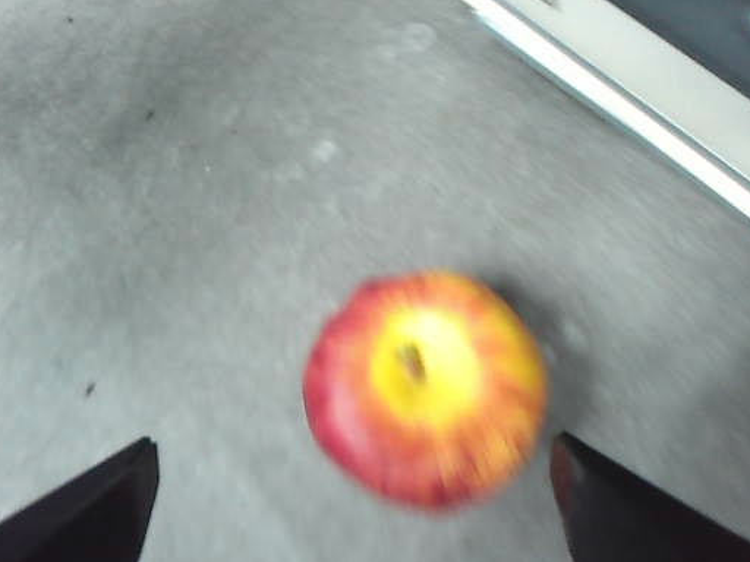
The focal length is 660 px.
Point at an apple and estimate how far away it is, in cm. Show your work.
Location: (425, 381)
Endpoints: (341, 311), (517, 470)
Size in the image = √((517 − 341)² + (470 − 311)²) = 237 px
Actual size ≈ 6.6 cm
Depth = focal length × actual size ÷ size in the image = 660 × 6.6 ÷ 237 = 18.4 cm
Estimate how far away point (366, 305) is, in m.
0.193
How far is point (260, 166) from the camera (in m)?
0.278
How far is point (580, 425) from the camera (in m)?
0.227
